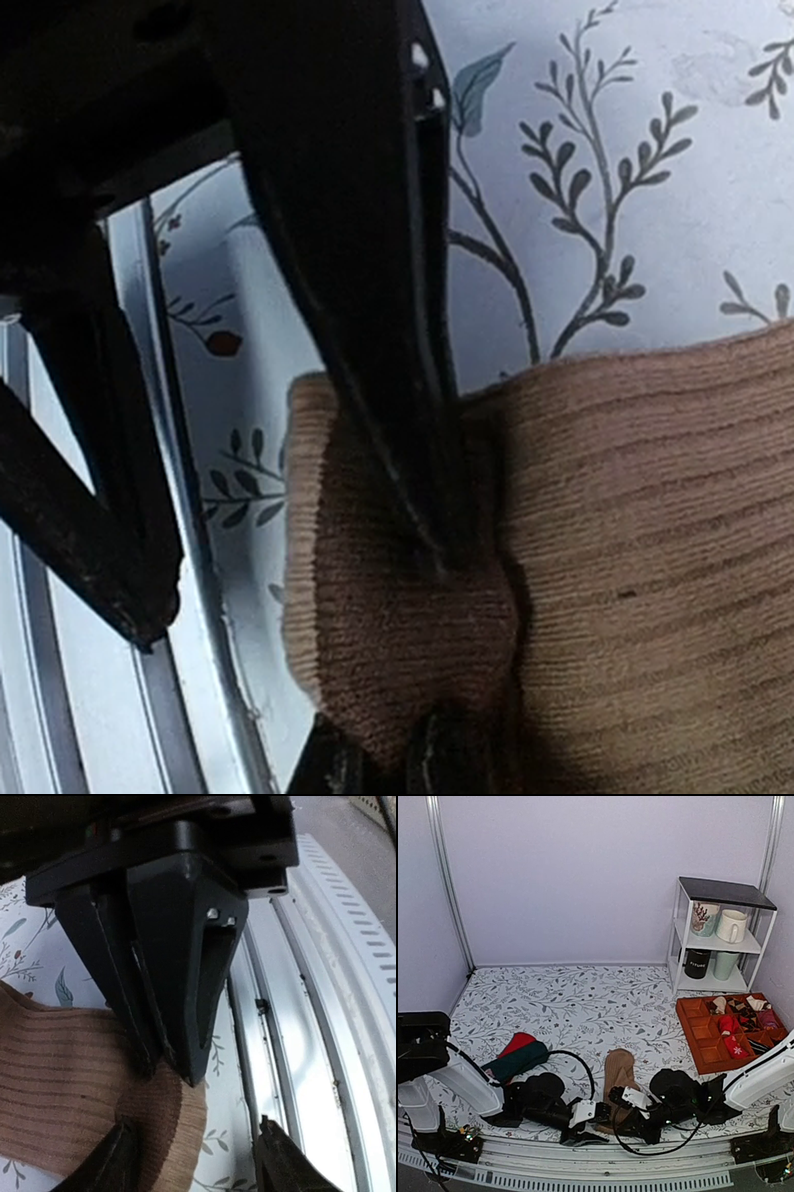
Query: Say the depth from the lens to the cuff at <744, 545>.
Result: approx. 88 millimeters
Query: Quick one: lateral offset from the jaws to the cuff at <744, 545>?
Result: 50 millimeters to the right
